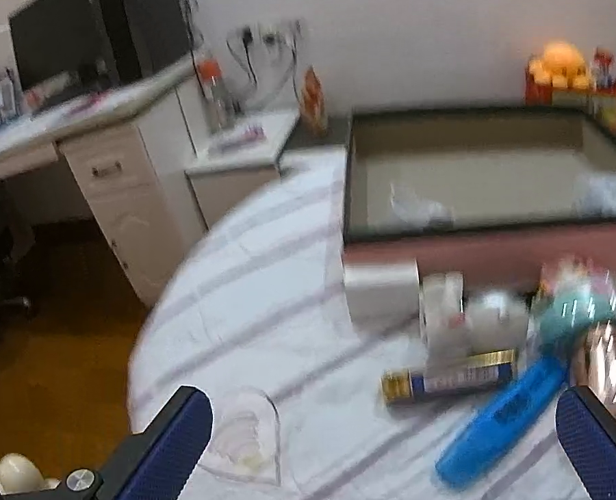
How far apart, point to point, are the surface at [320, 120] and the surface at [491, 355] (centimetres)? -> 117.8 centimetres
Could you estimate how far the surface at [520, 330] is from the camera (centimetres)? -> 21.7 centimetres
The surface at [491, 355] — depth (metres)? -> 0.221 metres
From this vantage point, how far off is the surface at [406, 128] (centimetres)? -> 44.9 centimetres
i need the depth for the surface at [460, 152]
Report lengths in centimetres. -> 44.2 centimetres
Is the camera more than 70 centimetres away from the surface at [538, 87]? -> yes
